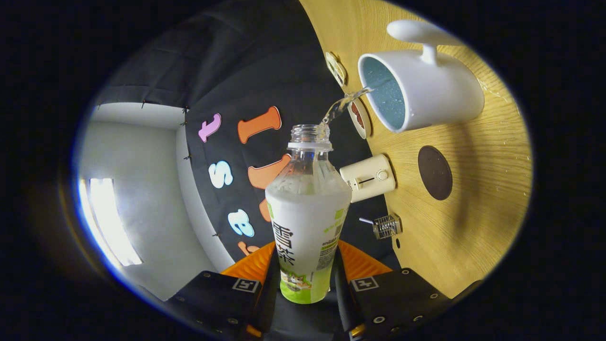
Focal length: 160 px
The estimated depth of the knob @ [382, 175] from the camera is 0.356 m.
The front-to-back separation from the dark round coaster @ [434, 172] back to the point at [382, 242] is 0.489 m.
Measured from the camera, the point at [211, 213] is 1.062 m away.
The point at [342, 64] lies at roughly 0.398 m from the camera.
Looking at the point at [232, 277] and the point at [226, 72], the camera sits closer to the point at [232, 277].
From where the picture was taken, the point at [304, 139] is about 0.093 m away.
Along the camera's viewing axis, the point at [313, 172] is 0.091 m out.
